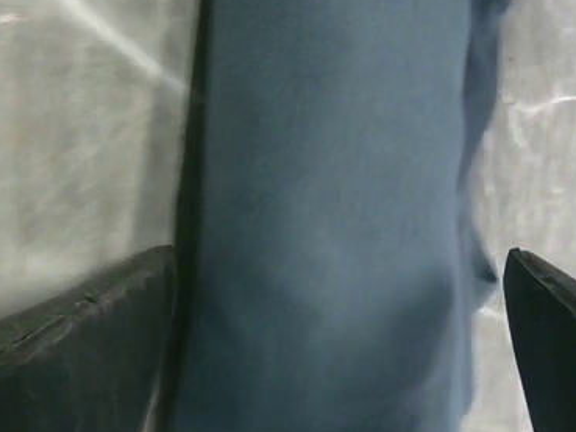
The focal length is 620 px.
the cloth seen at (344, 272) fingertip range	0.3 centimeters
